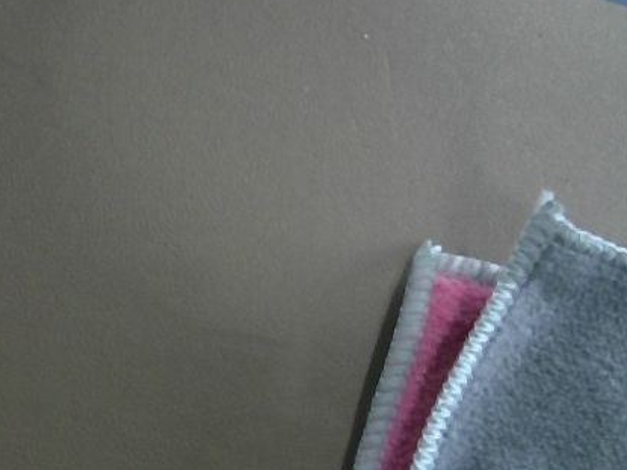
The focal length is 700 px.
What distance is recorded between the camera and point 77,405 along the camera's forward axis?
0.514ft

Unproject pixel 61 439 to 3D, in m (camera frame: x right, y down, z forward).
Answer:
(-0.055, 0.045, 0.155)

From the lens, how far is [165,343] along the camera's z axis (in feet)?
0.529

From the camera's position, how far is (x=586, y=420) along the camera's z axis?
16.8 cm

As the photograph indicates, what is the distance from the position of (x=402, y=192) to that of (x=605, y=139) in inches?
2.29

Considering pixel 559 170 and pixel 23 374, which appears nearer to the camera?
pixel 23 374

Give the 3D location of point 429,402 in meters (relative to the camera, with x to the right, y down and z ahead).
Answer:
(0.027, 0.040, 0.164)

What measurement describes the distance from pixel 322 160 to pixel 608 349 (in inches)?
3.32

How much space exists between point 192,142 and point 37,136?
0.035 m

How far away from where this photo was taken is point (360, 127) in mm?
175

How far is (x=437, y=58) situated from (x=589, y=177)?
0.051 metres

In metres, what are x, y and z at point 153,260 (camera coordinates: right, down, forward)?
(-0.037, 0.006, 0.164)

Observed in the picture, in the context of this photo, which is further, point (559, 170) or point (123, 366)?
point (559, 170)

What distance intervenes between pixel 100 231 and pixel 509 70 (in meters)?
0.111

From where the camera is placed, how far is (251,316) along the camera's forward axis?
16.5cm

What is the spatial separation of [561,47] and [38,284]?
14.4 cm

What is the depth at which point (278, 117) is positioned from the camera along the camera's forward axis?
17.3 cm

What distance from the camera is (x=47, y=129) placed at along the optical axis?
0.164 m

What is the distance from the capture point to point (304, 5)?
0.178 m

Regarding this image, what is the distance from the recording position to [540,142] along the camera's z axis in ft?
0.596
